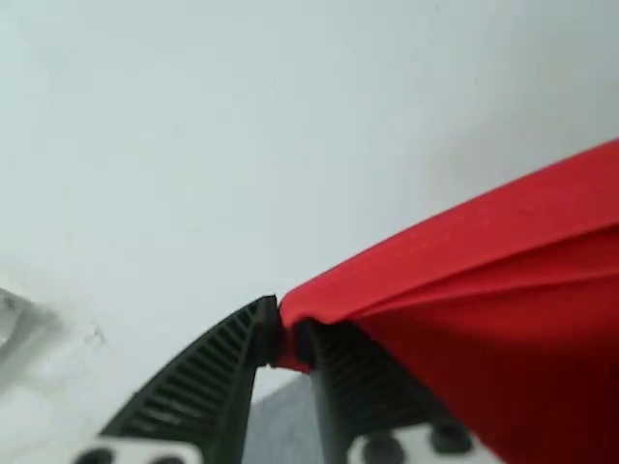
[request] Camera-to-spot at (x=266, y=422) range?
1. 46 centimetres
2. 87 centimetres
[reply] 1. 46 centimetres
[request] Say the depth of the spot at (x=462, y=93).
1. 15 centimetres
2. 30 centimetres
[reply] 2. 30 centimetres
[request] From where the camera sits, does the spot at (x=317, y=120) lie nearer than the spot at (x=280, y=264)?
1. Yes
2. No
[reply] 1. Yes
[request] How far does the spot at (x=128, y=111) sit from the spot at (x=462, y=93)?
1. 32 centimetres
2. 22 centimetres
3. 45 centimetres
[reply] 2. 22 centimetres
[request] I'm checking: the spot at (x=128, y=111) further than 10 centimetres from the camera?
1. Yes
2. No
[reply] 1. Yes
[request] dist the spot at (x=280, y=264) to the spot at (x=317, y=120)?
1. 8 centimetres
2. 17 centimetres
3. 12 centimetres
4. 6 centimetres
[reply] 3. 12 centimetres
[request] The spot at (x=148, y=188): more than 70 centimetres from the lens or not?
1. Yes
2. No
[reply] 2. No
[request] how far is it the spot at (x=266, y=422) to the spot at (x=442, y=93)
1. 13 centimetres
2. 8 centimetres
3. 22 centimetres
4. 36 centimetres
[reply] 4. 36 centimetres
